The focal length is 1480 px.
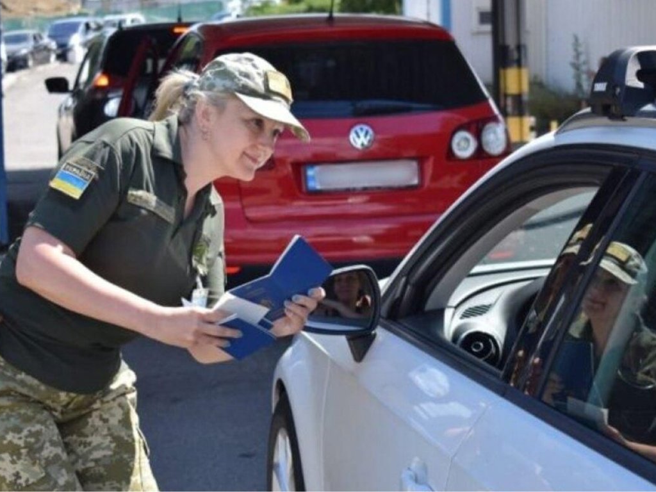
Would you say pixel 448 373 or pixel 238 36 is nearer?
pixel 448 373

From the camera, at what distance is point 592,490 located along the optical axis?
7.90ft

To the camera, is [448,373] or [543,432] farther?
[448,373]

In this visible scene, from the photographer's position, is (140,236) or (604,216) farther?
(140,236)

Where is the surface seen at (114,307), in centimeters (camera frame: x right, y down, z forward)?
(-45, 13, 315)

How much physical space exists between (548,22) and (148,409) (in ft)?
76.0

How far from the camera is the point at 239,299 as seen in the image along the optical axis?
311cm

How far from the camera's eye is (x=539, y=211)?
11.4 ft

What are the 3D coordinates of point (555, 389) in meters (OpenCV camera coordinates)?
(0.43, 0.27, 2.77)

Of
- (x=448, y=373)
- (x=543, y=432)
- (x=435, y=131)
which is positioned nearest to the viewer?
(x=543, y=432)

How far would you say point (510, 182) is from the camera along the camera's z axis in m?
3.27

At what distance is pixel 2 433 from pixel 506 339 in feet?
4.09

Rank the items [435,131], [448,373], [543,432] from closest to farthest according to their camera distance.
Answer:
[543,432]
[448,373]
[435,131]

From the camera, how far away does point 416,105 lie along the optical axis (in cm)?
769

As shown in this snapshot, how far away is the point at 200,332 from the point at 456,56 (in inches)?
204

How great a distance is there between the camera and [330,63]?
785cm

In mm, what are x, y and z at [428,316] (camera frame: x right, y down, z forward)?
(254, 178, 3747)

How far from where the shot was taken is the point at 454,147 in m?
7.60

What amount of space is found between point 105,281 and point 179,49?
5861mm

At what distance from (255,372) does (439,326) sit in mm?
3959

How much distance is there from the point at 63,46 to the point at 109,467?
54813mm

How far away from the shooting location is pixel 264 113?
335 centimetres

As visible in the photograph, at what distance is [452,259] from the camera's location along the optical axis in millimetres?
3676
